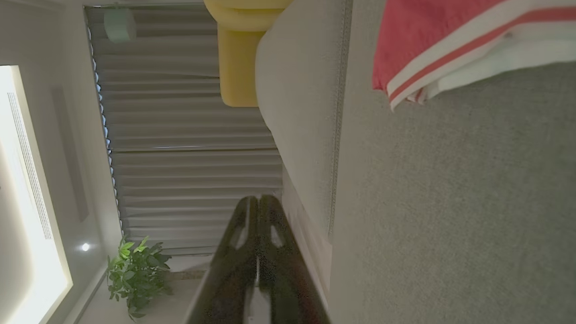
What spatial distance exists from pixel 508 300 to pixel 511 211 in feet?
0.14

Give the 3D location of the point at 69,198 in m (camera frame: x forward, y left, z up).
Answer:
(3.258, 2.300, -0.378)

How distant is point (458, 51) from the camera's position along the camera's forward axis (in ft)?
0.46

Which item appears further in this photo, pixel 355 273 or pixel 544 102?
pixel 355 273

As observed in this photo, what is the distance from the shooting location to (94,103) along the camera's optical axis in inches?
133.66

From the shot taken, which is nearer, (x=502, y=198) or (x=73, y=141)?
(x=502, y=198)

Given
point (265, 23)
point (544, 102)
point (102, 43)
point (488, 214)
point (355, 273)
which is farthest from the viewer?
point (102, 43)

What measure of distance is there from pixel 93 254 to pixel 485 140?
14.285ft

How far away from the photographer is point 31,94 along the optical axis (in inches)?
107.10

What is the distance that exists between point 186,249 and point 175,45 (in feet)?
8.06

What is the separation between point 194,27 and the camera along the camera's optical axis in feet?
11.20

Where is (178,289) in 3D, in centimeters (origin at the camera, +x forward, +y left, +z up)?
(350.6, 121.0, -141.5)

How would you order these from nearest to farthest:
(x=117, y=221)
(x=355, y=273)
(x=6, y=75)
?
(x=355, y=273) < (x=6, y=75) < (x=117, y=221)

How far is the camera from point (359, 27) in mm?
353

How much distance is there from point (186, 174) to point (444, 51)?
393.0 centimetres

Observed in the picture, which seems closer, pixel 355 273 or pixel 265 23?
pixel 355 273

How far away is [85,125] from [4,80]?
1222 mm

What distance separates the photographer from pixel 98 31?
328.1 cm

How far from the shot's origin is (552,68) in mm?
139

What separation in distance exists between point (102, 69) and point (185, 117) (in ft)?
3.25

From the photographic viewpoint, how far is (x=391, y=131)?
0.27 m

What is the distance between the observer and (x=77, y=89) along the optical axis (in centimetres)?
332.9

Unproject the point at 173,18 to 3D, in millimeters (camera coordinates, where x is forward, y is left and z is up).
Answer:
(3359, 1173, 1467)
